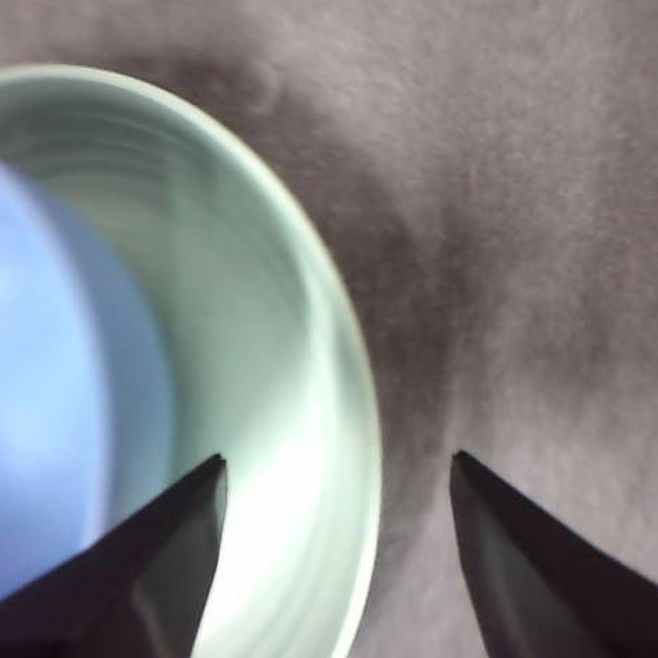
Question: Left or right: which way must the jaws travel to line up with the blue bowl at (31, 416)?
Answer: left

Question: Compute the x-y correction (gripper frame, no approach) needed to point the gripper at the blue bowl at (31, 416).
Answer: 98 mm left and 27 mm down

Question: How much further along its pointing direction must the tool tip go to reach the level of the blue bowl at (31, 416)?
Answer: approximately 71 mm

